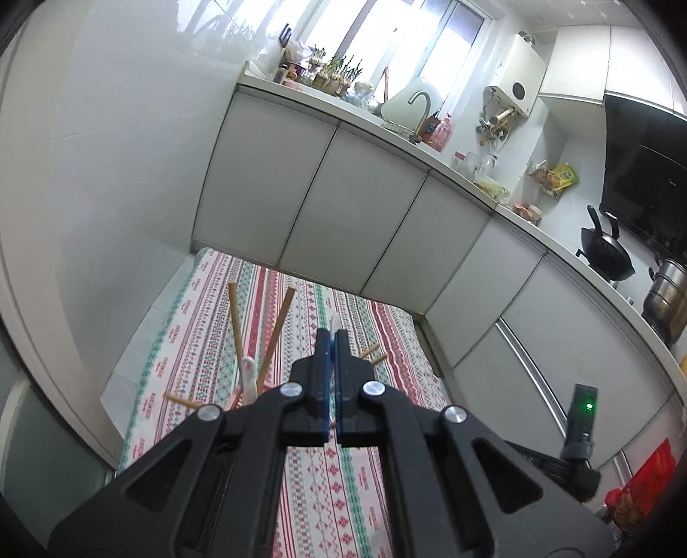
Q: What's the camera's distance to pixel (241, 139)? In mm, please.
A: 793 millimeters
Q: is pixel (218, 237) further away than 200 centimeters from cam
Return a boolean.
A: false
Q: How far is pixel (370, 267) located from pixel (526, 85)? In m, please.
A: 1.469 meters
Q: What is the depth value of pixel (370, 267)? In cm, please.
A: 115.5 centimeters
